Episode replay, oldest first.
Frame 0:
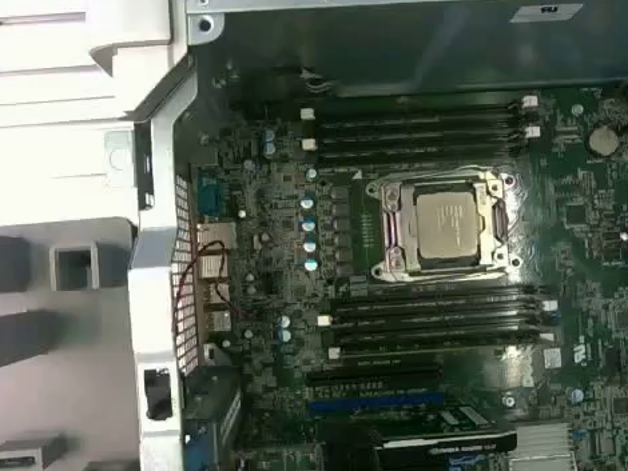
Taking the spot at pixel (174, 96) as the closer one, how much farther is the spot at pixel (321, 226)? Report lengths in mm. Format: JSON {"value_mm": 132}
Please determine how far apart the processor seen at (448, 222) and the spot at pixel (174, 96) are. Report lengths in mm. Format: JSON {"value_mm": 202}
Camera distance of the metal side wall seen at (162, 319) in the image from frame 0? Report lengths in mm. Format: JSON {"value_mm": 203}
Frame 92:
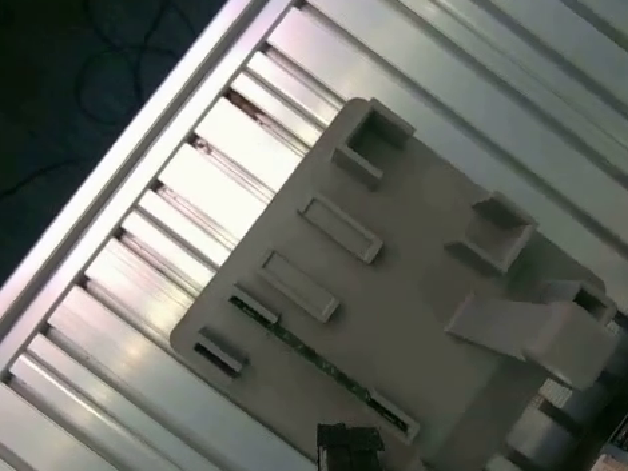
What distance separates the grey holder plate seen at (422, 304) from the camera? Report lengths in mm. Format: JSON {"value_mm": 345}
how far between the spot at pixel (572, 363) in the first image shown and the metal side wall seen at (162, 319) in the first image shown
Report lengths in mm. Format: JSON {"value_mm": 285}
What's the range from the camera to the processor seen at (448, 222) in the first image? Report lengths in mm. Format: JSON {"value_mm": 352}
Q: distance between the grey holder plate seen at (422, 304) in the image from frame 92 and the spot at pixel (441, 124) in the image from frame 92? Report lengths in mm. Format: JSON {"value_mm": 123}
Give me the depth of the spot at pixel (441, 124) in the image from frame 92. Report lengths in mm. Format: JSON {"value_mm": 361}
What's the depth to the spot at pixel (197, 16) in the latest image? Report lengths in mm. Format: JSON {"value_mm": 1202}
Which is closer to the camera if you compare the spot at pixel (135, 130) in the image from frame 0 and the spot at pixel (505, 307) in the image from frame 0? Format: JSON {"value": "spot at pixel (135, 130) in the image from frame 0"}
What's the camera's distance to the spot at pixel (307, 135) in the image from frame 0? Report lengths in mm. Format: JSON {"value_mm": 349}
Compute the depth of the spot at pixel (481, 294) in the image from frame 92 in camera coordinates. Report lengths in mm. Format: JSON {"value_mm": 347}
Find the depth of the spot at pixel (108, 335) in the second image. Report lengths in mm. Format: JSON {"value_mm": 347}
